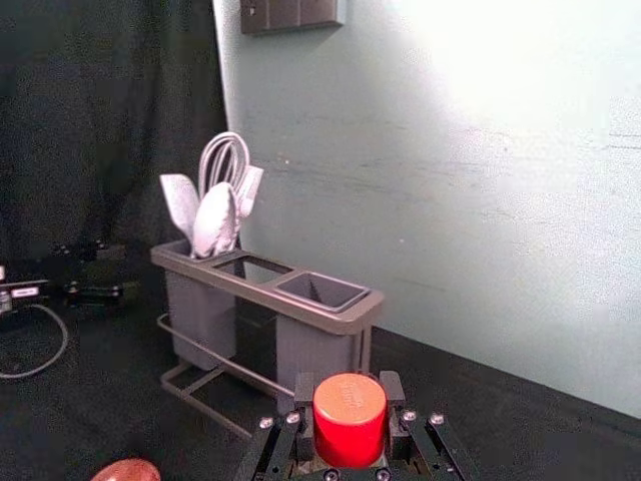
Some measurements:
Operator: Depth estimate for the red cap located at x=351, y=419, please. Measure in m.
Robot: 0.134 m
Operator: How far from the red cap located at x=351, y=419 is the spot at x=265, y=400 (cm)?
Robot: 31.9 cm
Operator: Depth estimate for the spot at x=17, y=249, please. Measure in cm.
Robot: 80.0 cm
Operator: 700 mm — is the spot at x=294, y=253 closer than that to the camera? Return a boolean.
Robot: False
